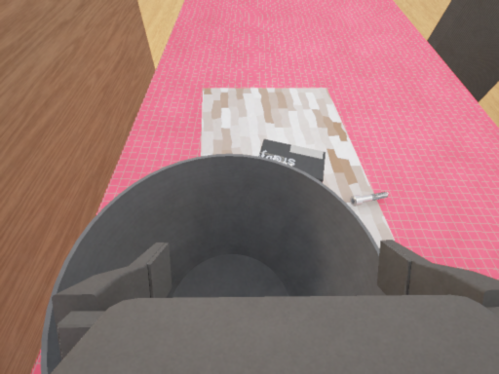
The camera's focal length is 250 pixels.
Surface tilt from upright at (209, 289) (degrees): 90
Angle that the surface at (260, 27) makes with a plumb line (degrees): 90
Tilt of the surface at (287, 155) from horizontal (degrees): 0
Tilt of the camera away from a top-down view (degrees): 35
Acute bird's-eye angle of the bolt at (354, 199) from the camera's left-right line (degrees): 14
